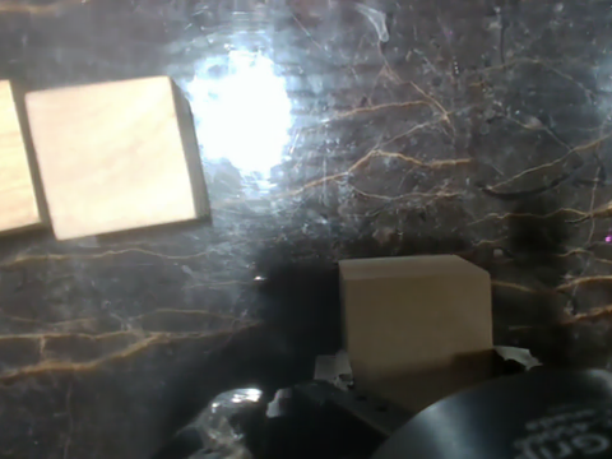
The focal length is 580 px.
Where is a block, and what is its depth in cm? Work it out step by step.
Position in the image: (112, 128)
Endpoints: (105, 83), (128, 228)
Span in pixels = sqrt((128 - 105)^2 + (228 - 83)^2) = 147 px
True span: about 4.8 cm
Depth = focal length * true span / span in pixels = 580 * 4.8 / 147 = 18.9 cm
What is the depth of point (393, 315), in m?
0.186
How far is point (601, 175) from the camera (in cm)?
26.1
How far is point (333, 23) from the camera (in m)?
0.244
